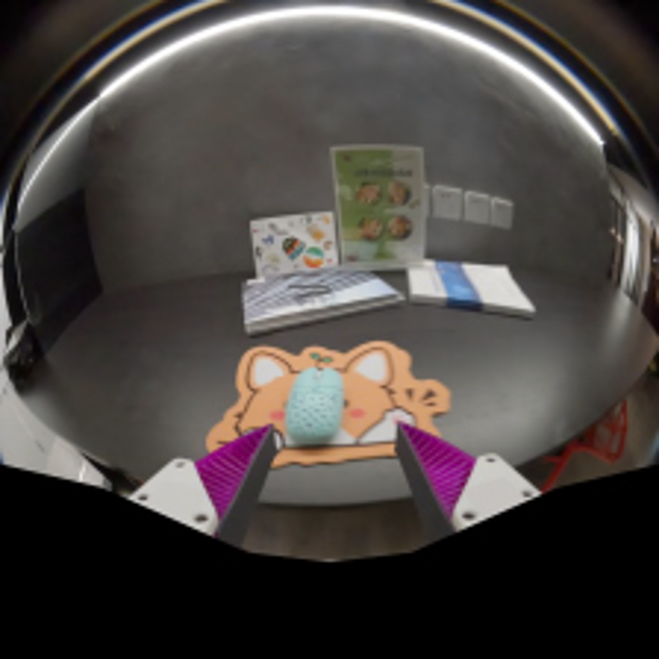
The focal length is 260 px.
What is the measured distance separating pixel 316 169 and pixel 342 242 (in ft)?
0.68

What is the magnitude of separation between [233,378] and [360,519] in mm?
971

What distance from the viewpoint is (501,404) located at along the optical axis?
10.36 inches

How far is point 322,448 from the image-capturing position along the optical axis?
23.6 cm

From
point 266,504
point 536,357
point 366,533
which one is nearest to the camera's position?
point 266,504

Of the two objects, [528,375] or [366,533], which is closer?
[528,375]

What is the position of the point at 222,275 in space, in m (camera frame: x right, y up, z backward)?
(-0.309, 0.154, -0.682)

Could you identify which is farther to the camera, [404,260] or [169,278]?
[169,278]

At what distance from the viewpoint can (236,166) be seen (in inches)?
21.13

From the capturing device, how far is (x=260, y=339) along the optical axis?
1.334ft

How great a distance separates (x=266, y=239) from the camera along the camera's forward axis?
60.0 cm

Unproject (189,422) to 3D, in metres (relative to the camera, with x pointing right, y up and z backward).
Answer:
(-0.170, -0.113, -0.263)

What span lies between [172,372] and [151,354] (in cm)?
8.7

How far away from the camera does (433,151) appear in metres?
0.52

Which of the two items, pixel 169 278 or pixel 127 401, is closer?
pixel 127 401

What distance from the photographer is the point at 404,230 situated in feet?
1.88

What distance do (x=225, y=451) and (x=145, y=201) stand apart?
2.648 ft

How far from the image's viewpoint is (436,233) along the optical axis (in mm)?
644

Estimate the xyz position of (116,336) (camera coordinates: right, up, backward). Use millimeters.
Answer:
(-486, -19, -429)

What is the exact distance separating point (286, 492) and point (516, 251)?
0.90 meters

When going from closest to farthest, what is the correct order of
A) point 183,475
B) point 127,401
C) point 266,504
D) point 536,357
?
1. point 183,475
2. point 266,504
3. point 127,401
4. point 536,357

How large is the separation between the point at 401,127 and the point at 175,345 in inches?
28.36

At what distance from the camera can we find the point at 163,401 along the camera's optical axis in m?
0.29
